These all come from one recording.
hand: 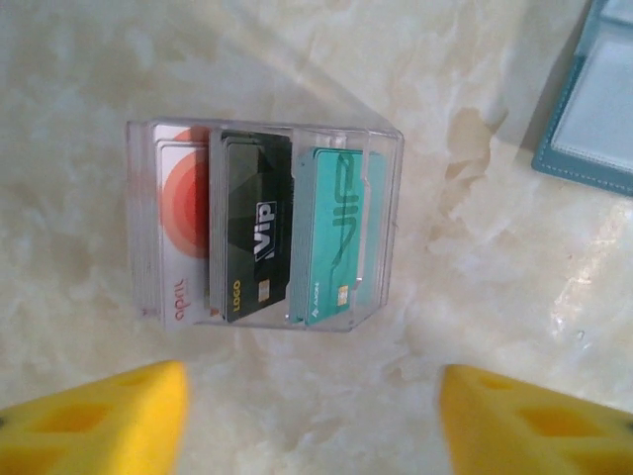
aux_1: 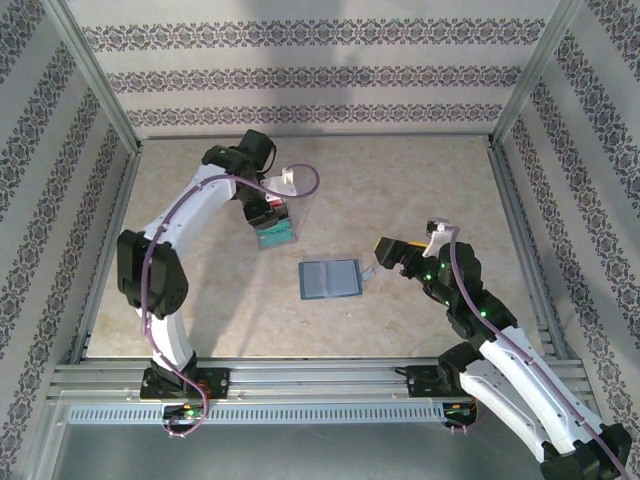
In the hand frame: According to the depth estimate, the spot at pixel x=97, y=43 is 0.243 m from the camera.
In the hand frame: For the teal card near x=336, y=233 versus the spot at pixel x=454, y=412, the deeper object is the teal card near x=336, y=233.
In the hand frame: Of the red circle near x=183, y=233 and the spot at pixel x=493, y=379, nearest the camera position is the spot at pixel x=493, y=379.
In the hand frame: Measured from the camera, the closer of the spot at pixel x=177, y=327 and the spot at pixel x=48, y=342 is the spot at pixel x=177, y=327.
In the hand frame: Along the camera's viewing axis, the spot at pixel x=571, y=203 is 0.210 m out.
